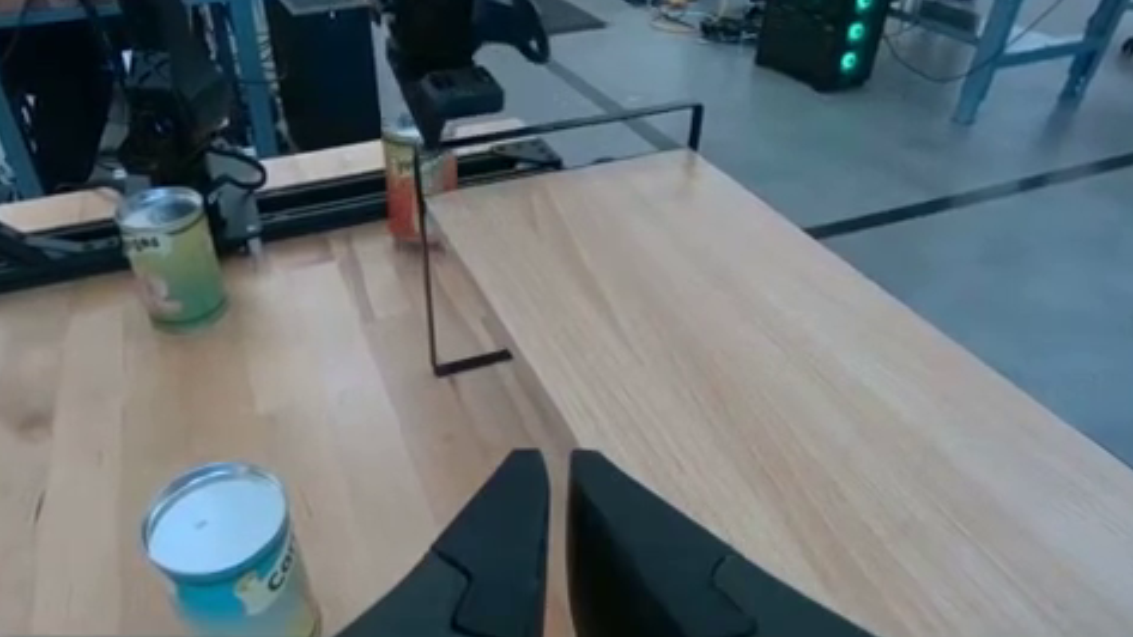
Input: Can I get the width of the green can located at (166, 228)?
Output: I'd estimate 6.5 cm.
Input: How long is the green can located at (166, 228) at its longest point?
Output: Roughly 11.5 cm at its longest.
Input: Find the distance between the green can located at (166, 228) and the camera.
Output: I'd say 59.1 cm.
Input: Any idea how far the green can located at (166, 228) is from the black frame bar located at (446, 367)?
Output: Around 23.9 cm, point to point.
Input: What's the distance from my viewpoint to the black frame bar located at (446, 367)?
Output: Its depth is about 59.6 cm.
